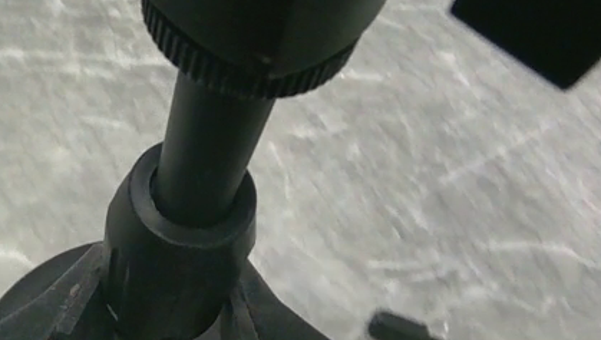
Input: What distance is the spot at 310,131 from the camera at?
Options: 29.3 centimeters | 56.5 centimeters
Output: 29.3 centimeters
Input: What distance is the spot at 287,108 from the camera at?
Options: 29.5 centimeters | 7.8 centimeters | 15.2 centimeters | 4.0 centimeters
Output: 29.5 centimeters
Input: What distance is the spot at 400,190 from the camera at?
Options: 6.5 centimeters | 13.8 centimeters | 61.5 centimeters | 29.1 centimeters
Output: 29.1 centimeters
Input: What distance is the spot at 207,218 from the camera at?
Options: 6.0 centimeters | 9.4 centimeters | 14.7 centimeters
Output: 9.4 centimeters
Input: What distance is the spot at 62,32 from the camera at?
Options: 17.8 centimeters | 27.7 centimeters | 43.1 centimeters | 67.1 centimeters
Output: 27.7 centimeters
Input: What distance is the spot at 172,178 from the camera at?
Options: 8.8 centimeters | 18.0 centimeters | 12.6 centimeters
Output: 8.8 centimeters
